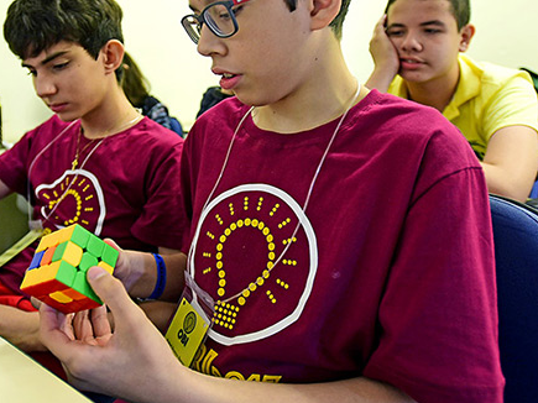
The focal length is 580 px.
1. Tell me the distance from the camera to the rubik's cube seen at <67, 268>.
0.495 m
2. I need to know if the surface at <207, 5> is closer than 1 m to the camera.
yes
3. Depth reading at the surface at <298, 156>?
0.624 m
